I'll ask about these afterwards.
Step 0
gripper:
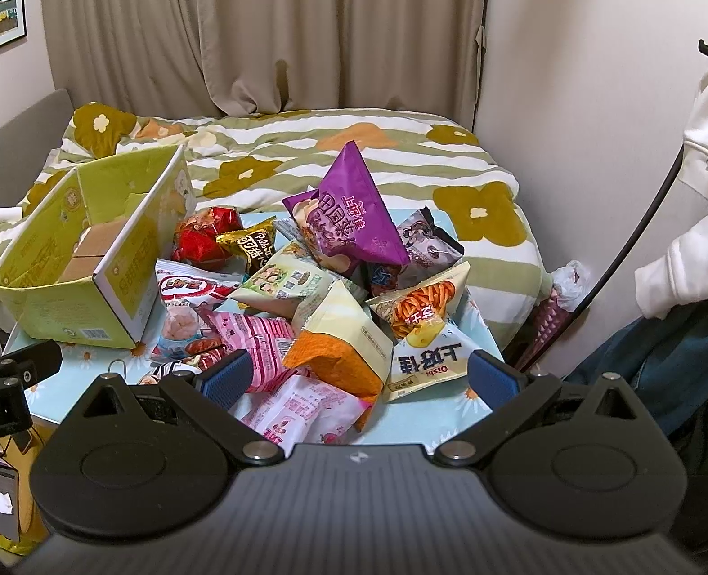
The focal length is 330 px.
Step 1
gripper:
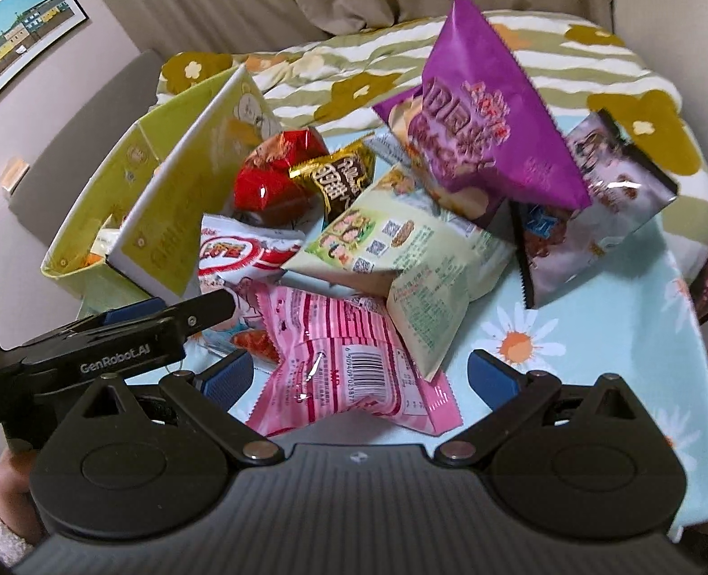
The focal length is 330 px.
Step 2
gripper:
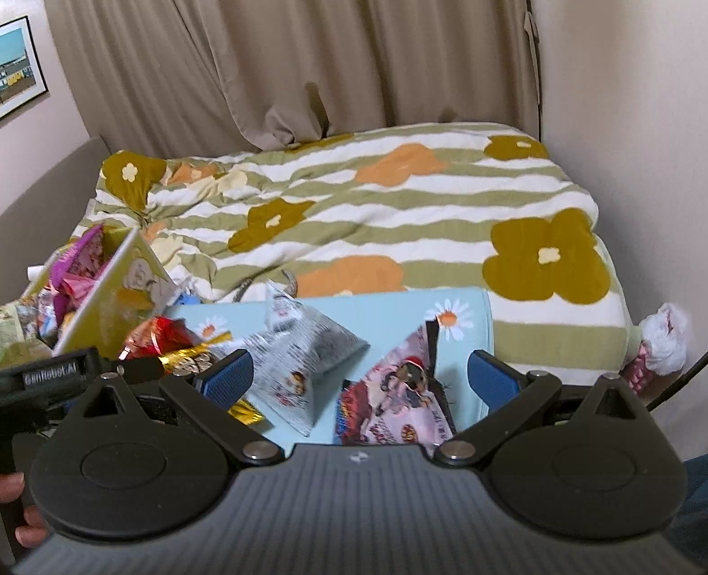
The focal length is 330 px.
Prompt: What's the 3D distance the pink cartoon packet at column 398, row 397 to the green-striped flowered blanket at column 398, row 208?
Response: 26.4 in

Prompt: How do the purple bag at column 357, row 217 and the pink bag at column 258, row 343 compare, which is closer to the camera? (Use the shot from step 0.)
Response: the pink bag

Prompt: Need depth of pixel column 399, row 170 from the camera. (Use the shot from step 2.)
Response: 36.0 in

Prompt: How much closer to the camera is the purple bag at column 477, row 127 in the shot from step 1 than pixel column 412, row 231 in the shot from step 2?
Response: 23.2 in

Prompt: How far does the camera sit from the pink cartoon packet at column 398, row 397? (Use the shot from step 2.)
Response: 7.8 in

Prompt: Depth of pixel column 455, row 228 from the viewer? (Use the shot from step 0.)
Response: 31.5 in

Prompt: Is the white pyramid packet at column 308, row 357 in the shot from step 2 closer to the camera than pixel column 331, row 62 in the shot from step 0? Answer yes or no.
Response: yes

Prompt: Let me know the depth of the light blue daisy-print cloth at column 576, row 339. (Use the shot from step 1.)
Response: 7.4 in

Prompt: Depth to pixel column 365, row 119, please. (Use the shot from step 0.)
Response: 46.5 in

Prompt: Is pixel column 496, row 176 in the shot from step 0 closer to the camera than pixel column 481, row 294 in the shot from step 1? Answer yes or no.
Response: no

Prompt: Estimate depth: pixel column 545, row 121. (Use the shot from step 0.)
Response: 35.7 in

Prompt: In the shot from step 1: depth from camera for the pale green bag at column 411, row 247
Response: 7.3 in

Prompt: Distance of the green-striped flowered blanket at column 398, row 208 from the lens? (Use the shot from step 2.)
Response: 31.9 in

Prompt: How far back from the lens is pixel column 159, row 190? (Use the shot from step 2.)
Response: 43.2 in

